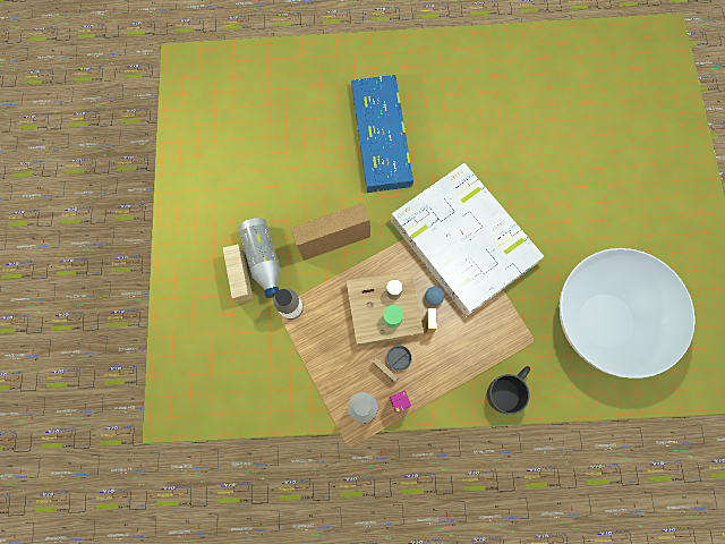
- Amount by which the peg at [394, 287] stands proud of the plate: 2 inches
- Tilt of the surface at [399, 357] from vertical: 90°
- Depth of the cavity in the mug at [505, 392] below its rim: 2 inches
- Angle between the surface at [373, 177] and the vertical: 90°
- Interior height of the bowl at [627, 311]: 4 inches
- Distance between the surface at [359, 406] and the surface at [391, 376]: 5 inches
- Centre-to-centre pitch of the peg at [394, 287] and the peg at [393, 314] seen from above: 2 inches
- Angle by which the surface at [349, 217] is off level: 0°
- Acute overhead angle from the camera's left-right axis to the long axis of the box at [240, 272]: 77°
